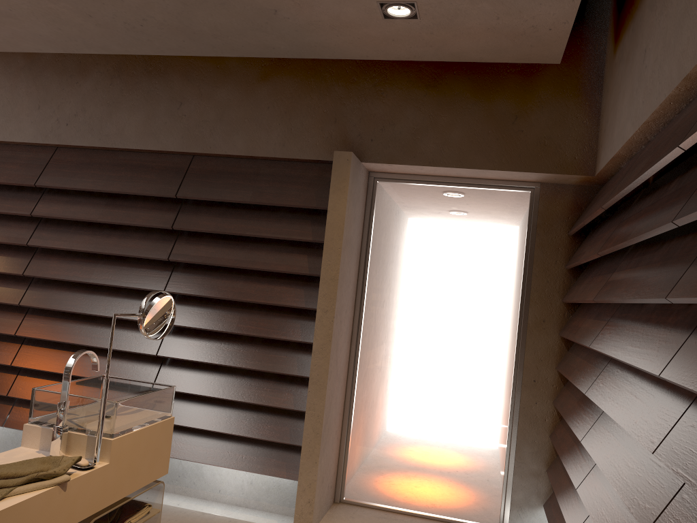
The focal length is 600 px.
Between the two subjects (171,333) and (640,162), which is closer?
(640,162)

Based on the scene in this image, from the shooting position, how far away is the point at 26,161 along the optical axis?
3.95m

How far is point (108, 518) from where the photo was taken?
2201mm

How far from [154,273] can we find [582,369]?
2.45 m

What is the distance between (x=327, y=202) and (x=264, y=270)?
0.53m

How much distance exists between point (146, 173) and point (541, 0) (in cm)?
246

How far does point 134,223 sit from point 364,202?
54.9 inches

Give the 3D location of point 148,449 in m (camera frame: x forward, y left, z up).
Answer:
(2.27, 0.75, -0.71)

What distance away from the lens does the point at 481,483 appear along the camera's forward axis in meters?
3.46

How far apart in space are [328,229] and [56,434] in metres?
1.65

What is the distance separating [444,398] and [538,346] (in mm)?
615

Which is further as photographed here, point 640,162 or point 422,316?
point 422,316

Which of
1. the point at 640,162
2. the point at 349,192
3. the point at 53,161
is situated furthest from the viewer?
the point at 53,161

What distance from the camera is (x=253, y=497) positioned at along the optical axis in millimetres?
3555

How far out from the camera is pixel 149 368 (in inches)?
142

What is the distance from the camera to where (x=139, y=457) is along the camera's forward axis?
221 cm

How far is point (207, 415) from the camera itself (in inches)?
138

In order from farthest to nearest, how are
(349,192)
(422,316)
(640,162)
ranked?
(422,316) > (349,192) > (640,162)

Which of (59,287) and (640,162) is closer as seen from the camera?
(640,162)

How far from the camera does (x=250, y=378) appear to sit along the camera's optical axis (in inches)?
137

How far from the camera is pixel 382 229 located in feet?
12.1

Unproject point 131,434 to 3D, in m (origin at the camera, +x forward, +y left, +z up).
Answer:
(2.15, 0.77, -0.61)

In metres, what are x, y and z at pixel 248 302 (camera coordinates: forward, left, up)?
(3.47, 0.58, -0.23)
